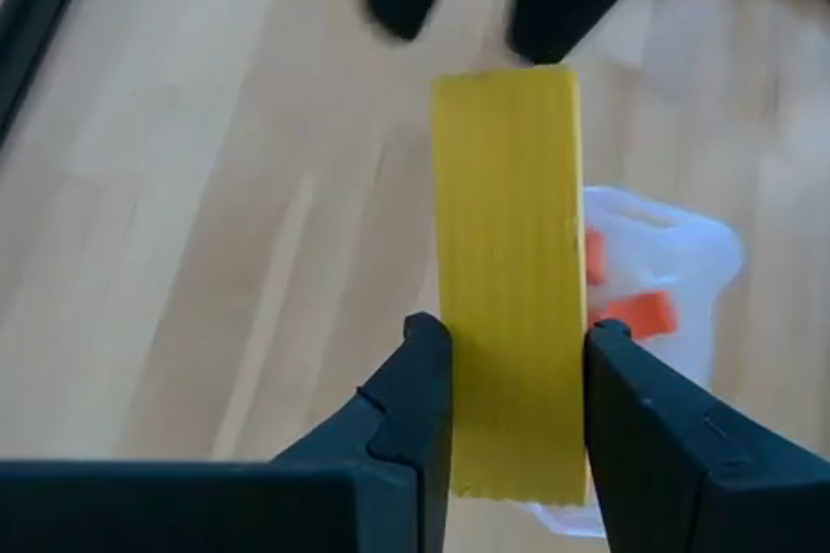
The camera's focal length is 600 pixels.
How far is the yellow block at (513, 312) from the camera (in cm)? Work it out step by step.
True size ≈ 7.5 cm
Edge pixels: (503, 70), (521, 499)
Size in the image = √((521 - 503)² + (499 - 70)²) = 429 px
Depth = focal length × true size / size in the image = 600 × 7.5 / 429 = 10.5 cm
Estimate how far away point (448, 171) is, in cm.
10.6
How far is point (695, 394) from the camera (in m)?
0.075
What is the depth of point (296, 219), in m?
0.368
